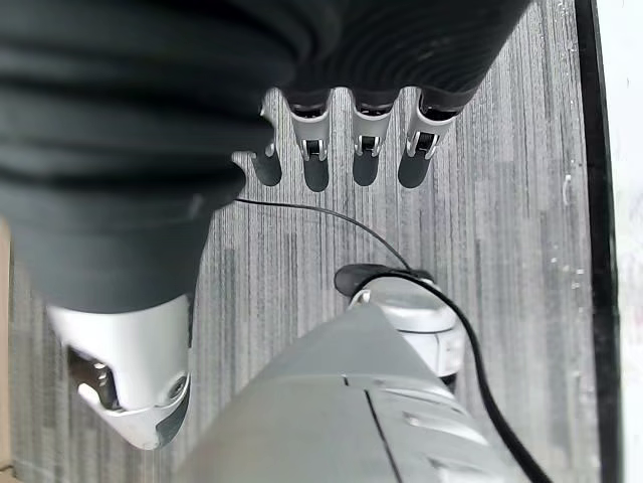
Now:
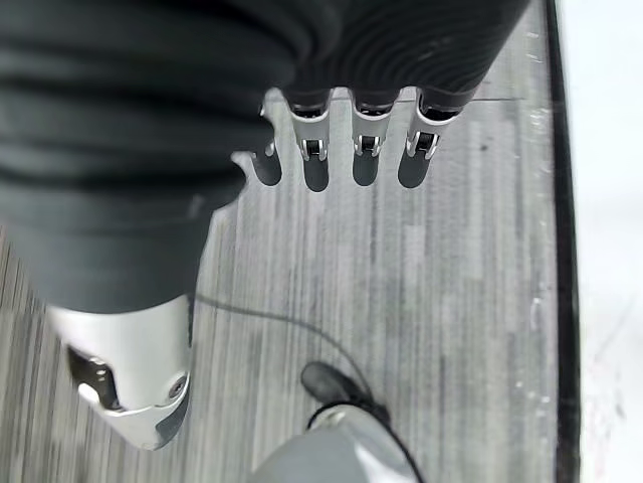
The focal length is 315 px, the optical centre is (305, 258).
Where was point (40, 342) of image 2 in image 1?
hidden
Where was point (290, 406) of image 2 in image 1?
[330, 301]
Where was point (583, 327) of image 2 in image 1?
[616, 194]
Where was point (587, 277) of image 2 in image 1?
[618, 143]
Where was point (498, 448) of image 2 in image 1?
[536, 321]
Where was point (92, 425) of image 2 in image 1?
hidden
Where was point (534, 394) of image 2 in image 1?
[569, 268]
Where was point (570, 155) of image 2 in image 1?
[593, 29]
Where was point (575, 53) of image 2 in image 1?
out of view
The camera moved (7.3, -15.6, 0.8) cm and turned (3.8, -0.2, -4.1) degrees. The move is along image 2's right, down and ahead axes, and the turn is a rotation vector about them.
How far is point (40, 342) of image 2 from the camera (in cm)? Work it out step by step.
Match in image 1: hidden, so can't triangulate
Depth by eye ~ 67.1 cm
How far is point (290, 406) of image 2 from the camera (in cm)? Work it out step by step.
Match in image 1: (330, 301)
Lens distortion: small
With the camera's turn undone = (330, 301) rotated by (-3.8, 0.2, 4.1) degrees = (327, 324)
Parallax in y = 324 - 406 = -82 px
Pixels from centre = 324 - 258 = 66 px
Depth = (focal length * move down - pixels from centre * move ahead) / parallax = (315 * (-15.6) - 66 * 0.8) / (-82) = (-4914 - 52.8) / (-82) = -4966.8 / (-82) = 60.6 cm
